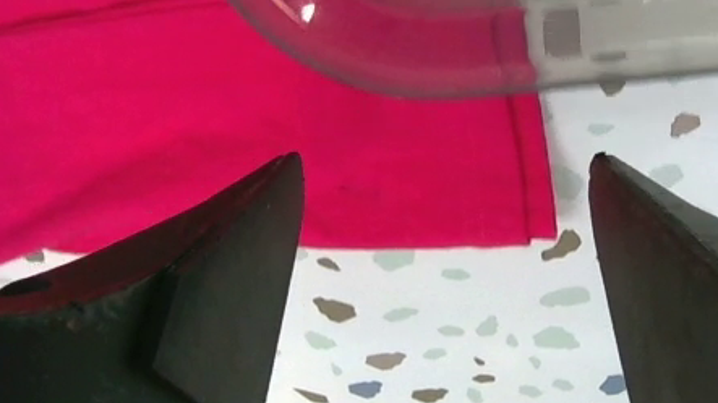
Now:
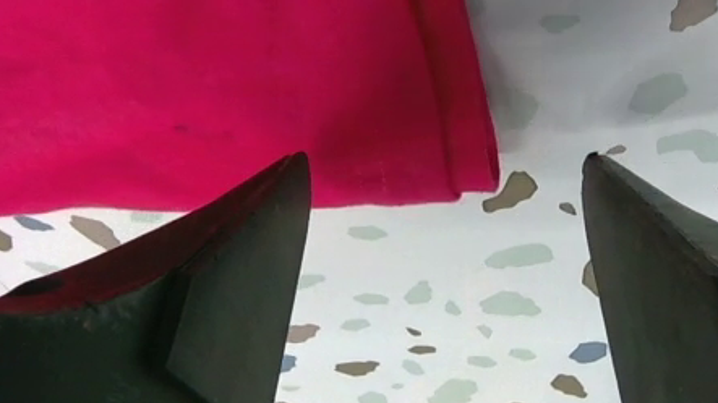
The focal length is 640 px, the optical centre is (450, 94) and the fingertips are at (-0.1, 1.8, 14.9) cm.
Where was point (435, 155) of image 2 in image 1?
[517, 211]
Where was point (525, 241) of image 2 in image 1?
[571, 285]
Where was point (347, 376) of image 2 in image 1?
out of view
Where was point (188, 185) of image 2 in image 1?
[339, 233]
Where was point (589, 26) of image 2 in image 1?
[619, 131]
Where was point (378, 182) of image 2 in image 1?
[475, 228]
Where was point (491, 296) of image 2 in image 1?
[542, 331]
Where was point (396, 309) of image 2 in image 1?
[468, 341]
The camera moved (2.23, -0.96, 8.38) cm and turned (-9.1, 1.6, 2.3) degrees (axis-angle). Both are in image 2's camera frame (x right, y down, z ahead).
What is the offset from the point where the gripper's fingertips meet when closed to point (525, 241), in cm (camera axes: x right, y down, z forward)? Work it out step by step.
Match in image 1: (571, 285)
Lens distortion: small
Without the rotation = (571, 285) rotated by (9.1, -1.6, -2.3) degrees = (554, 173)
Parallax in y = 173 - 241 = -68 px
Pixels from centre = 173 - 94 = 79 px
Depth = (focal length * move down - pixels from centre * move ahead) / parallax = (640 * (-0.96) - 79 * 8.38) / (-68) = (-614.4 - 662.02) / (-68) = -1276.42 / (-68) = 18.8 cm
Right of the camera = (x - centre x) * depth / focal length = (525 - 450) * 18.8 / 640 = 2.2 cm
Down from the camera = (y - centre y) * depth / focal length = (241 - 94) * 18.8 / 640 = 4.3 cm
From the fingertips = (right, down, depth) - fingertips = (2.2, 4.3, 18.8) - (-0.1, 1.8, 14.9) = (2.3, 2.5, 3.9) cm
Between the fingers? no
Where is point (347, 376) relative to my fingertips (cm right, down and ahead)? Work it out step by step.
Match in image 1: out of view, so can't triangulate
Depth by eye: about 25.3 cm
Right of the camera: about -4.1 cm
Down from the camera: about 11.3 cm
From the fingertips = (right, down, depth) - fingertips = (-4.1, 11.3, 25.3) - (-0.1, 1.8, 14.9) = (-4.0, 9.5, 10.4) cm
Between the fingers? no
